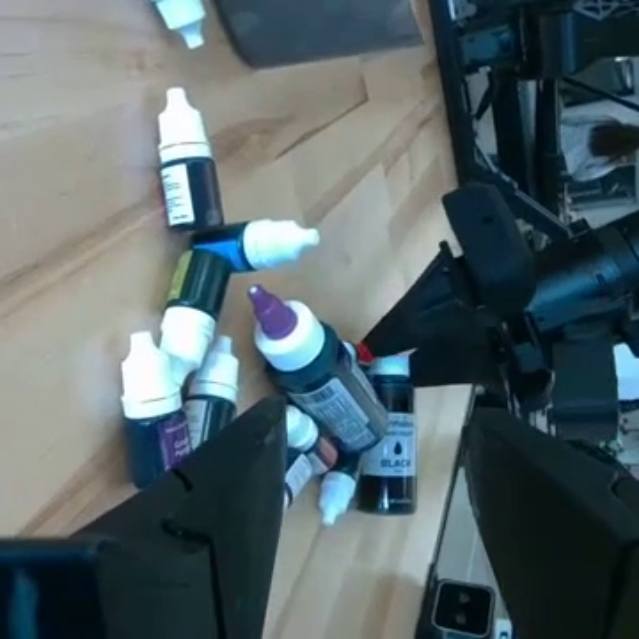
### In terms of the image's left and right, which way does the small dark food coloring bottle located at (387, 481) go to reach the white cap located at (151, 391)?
left

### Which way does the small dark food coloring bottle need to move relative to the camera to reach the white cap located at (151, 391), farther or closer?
closer

